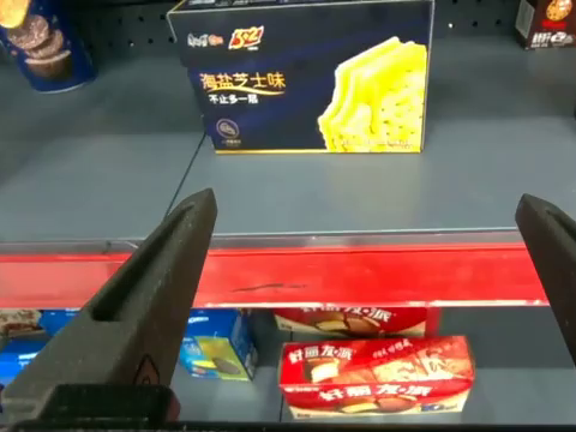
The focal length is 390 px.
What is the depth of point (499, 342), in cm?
60.2
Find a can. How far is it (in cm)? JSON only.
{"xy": [29, 25], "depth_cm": 36.5}
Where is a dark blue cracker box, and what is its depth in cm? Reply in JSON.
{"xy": [307, 67], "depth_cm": 25.1}
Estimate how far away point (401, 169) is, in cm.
27.4
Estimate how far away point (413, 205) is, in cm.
24.9
